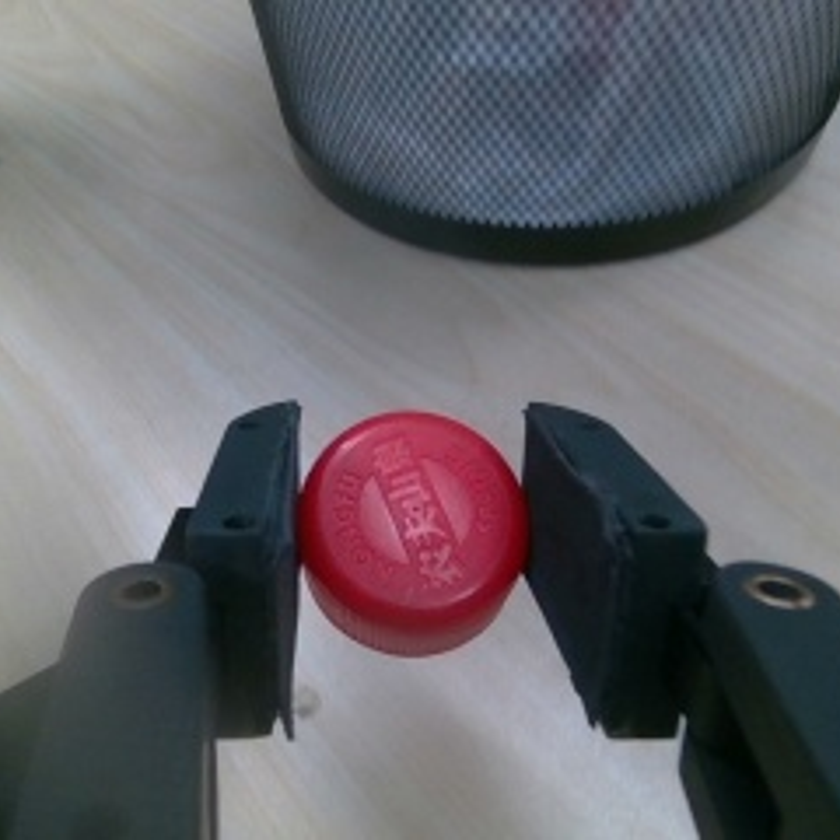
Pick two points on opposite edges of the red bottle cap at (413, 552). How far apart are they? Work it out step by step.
Physical span ≈ 3.0 cm
Edge pixels: (413, 411), (413, 656)
Span in the image = 656 - 411 = 245 px
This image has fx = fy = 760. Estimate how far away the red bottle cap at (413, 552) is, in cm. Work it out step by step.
Distance from the camera = focal length · physical span / span in the image = 760 · 3.0 / 245 = 9.3 cm
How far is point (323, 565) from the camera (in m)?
0.090
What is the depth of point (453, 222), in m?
0.226
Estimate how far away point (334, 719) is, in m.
0.160
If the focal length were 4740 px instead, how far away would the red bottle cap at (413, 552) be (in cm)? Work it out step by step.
Distance from the camera = focal length · physical span / span in the image = 4740 · 3.0 / 245 = 58.0 cm
